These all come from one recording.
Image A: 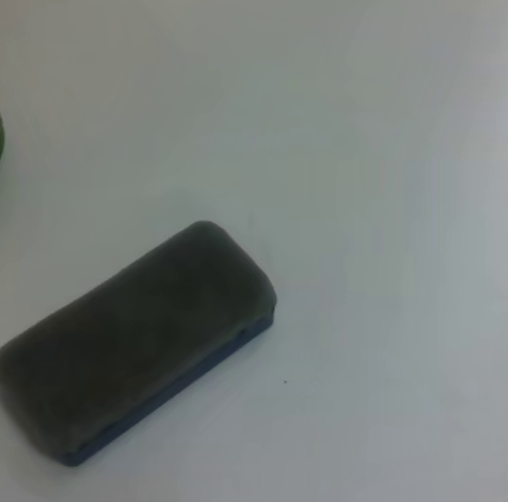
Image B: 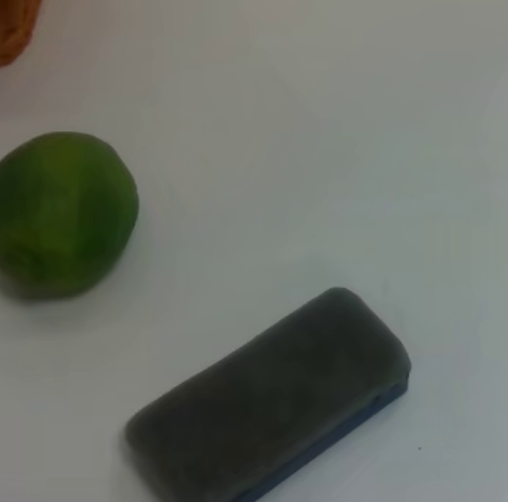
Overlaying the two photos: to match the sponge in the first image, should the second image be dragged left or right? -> Left.
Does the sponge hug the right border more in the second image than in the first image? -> Yes.
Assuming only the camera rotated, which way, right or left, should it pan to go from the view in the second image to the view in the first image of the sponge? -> Right.
